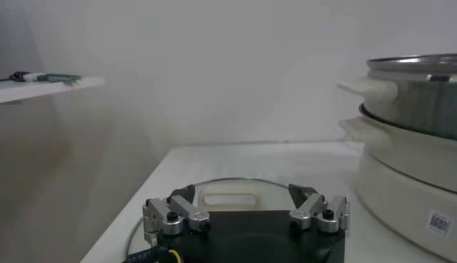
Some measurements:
Question: Longest visible extent of the handle seen at [378, 91], in mm?
Answer: 81 millimeters

